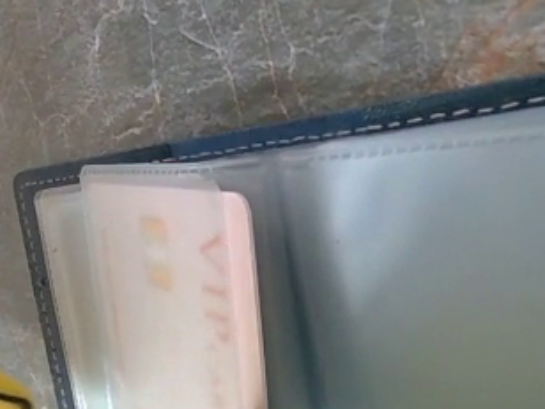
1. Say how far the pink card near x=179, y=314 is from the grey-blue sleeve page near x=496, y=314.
2.1 inches
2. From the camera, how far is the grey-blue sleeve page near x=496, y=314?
3.3 inches
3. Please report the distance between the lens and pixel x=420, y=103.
3.6 inches
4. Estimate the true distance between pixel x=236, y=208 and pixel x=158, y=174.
1.0 inches
